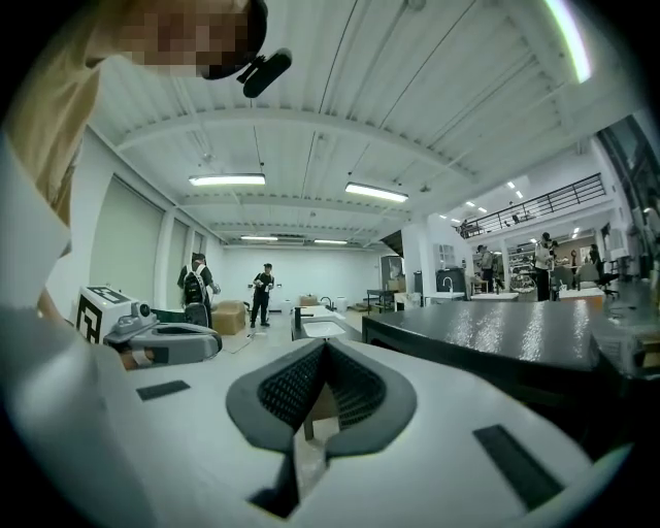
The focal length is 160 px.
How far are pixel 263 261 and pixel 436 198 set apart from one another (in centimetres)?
562.1

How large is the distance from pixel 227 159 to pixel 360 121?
2003 millimetres

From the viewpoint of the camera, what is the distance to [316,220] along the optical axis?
4482 mm

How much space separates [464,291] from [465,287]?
0.10m

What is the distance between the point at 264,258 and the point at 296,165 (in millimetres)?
3891

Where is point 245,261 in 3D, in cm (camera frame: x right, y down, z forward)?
(-297.5, 2.1, 527.9)

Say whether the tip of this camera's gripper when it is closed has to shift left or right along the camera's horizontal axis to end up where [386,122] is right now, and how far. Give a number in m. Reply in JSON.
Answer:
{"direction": "right", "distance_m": 0.719}

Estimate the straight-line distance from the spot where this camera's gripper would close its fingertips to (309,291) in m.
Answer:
5.46

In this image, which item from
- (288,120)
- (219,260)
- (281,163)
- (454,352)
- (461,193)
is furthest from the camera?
(219,260)

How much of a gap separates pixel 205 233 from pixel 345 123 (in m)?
5.08

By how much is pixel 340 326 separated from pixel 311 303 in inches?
168.27

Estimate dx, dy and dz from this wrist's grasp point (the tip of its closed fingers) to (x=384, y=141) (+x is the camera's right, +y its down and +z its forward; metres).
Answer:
(0.690, -1.489, 1.429)

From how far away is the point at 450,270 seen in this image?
3.02 m

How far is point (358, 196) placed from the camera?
10.643 feet

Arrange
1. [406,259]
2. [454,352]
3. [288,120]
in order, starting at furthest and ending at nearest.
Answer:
1. [406,259]
2. [288,120]
3. [454,352]

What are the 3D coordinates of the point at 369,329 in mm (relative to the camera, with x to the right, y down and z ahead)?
(83, 136, 286)

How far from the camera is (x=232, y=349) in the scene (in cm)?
225.3

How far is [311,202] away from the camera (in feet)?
11.04

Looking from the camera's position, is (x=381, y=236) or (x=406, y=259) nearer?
(x=406, y=259)

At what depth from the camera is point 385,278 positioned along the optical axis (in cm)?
514.3

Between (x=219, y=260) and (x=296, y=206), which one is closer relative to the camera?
(x=296, y=206)

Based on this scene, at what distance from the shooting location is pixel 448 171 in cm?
197.9

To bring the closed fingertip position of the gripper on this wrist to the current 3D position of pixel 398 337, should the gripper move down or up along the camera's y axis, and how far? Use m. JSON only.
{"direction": "down", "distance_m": 0.065}

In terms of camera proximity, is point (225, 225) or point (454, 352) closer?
point (454, 352)

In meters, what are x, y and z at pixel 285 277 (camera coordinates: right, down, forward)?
(-1.515, 0.612, 5.416)

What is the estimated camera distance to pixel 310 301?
212.79 inches

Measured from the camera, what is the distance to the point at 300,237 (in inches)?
211.91
